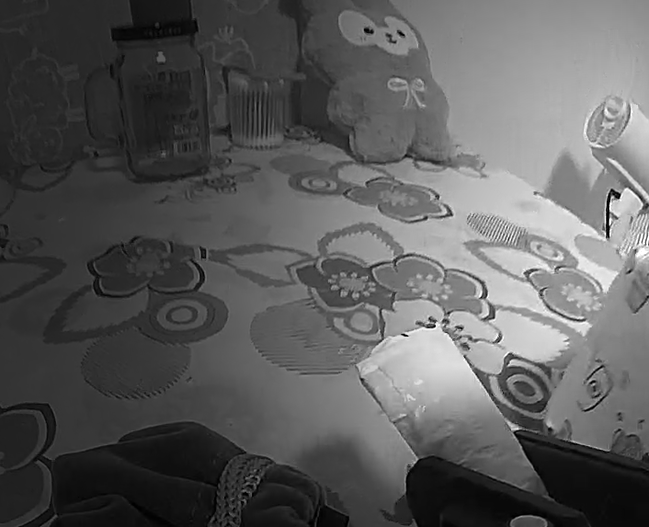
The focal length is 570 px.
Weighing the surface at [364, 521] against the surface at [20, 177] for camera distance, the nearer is the surface at [364, 521].
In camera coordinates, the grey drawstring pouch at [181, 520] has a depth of 9.0 centimetres.
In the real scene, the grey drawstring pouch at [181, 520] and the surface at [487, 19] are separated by 77.2 centimetres, point to point.
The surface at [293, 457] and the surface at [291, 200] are 26.4 centimetres apart.
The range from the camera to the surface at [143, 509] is 9.3 centimetres.
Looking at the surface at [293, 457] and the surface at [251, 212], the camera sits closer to the surface at [293, 457].
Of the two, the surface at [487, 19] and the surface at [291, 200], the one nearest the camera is the surface at [291, 200].
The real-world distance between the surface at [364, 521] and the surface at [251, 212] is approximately 27.2 centimetres.
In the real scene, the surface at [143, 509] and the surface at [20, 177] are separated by 50.6 centimetres, point to point.
